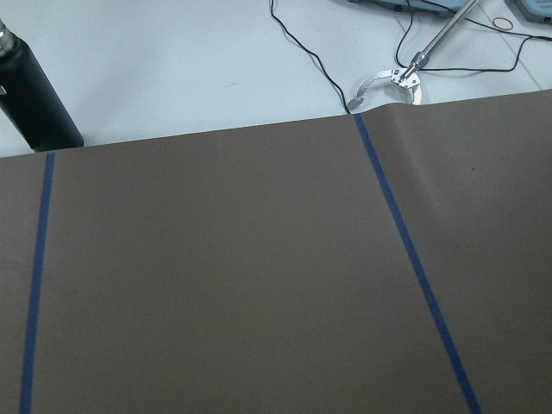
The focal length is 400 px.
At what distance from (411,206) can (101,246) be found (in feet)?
1.17

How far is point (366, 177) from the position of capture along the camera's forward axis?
0.49 metres

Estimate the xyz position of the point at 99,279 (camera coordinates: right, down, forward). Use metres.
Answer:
(-0.185, 0.074, 0.420)

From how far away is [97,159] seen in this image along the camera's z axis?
19.59 inches

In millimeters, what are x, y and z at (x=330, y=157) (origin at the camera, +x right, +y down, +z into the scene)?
(69, -66, 508)

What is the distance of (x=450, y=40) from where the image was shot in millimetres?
799

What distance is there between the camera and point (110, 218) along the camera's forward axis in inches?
17.99

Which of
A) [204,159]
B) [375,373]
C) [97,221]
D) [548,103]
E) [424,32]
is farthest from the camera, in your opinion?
[424,32]

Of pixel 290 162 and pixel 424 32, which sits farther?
pixel 424 32

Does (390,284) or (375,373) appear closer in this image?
(375,373)

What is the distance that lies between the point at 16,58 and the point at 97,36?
29.0 centimetres

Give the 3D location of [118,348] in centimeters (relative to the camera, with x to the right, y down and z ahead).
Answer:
(-15.2, 13.4, 38.6)

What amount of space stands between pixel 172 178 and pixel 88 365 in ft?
0.72

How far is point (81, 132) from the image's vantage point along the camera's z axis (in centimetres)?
65.8

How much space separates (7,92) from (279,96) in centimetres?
40.8

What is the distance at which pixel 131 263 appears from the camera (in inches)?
16.95

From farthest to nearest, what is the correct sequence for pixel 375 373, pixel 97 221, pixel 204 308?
pixel 97 221, pixel 204 308, pixel 375 373

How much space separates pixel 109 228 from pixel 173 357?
0.540 feet

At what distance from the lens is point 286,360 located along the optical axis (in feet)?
1.26

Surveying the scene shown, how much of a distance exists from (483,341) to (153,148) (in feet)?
1.42

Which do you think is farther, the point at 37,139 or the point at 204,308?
the point at 37,139

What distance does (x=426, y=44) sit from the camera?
78.9 centimetres

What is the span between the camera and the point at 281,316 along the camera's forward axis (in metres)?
0.41
